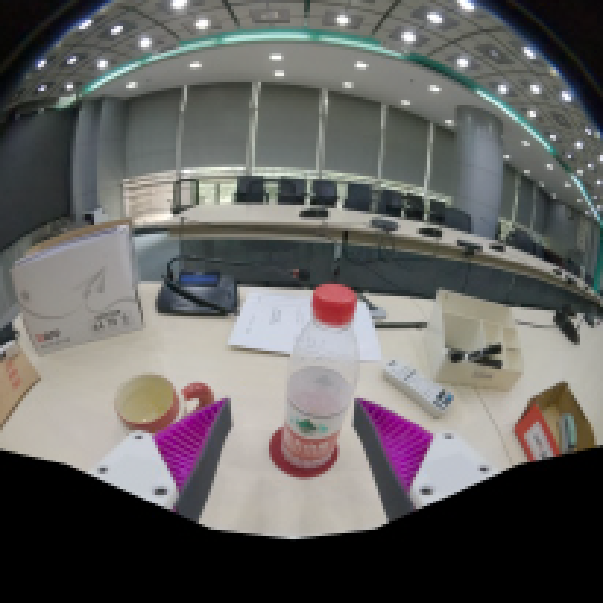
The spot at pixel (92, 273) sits 0.4 m from the camera.
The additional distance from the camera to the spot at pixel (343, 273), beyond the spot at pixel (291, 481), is 1.8 m.
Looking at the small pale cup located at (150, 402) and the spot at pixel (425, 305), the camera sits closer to the small pale cup located at (150, 402).
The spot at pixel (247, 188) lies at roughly 4.2 m from the camera.
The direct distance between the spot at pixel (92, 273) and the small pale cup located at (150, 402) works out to 0.3 m.
